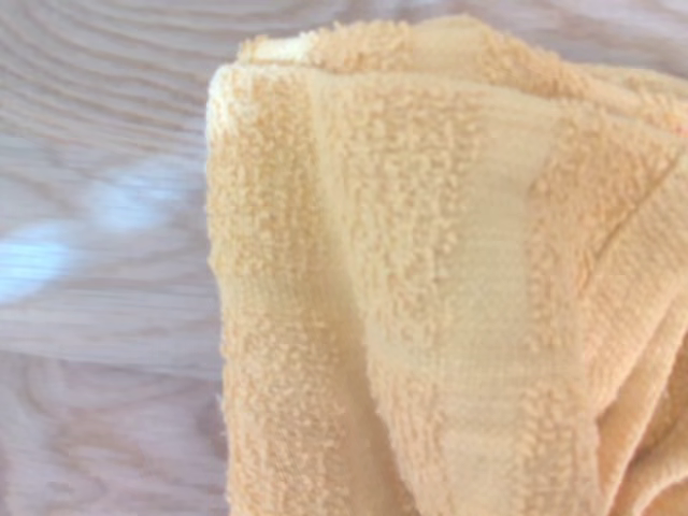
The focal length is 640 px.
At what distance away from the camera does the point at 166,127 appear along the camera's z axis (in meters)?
0.151

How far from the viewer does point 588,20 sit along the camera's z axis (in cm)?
16.0

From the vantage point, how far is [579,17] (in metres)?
0.160

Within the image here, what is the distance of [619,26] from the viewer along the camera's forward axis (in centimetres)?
16.0

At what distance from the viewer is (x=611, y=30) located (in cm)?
16.0

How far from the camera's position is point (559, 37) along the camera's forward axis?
6.26 inches

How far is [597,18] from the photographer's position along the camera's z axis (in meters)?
0.160

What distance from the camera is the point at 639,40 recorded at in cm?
16.0

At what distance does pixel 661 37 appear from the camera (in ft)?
0.525
